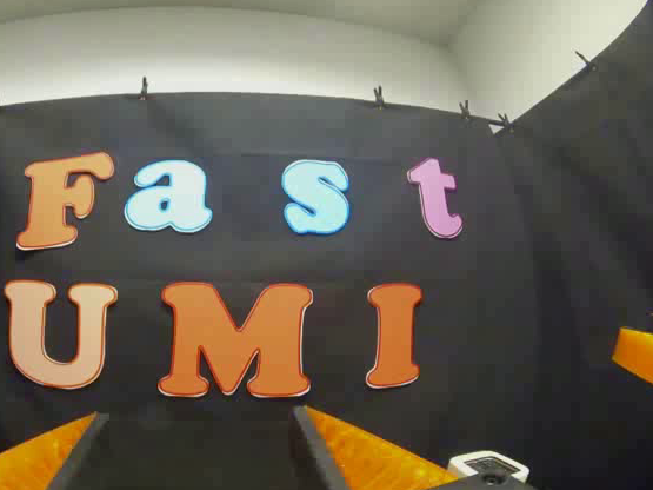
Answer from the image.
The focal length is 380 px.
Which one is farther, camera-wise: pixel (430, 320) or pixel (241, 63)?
pixel (241, 63)
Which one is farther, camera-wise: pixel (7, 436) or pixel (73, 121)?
pixel (73, 121)
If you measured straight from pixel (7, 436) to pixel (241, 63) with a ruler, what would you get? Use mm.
2368 mm
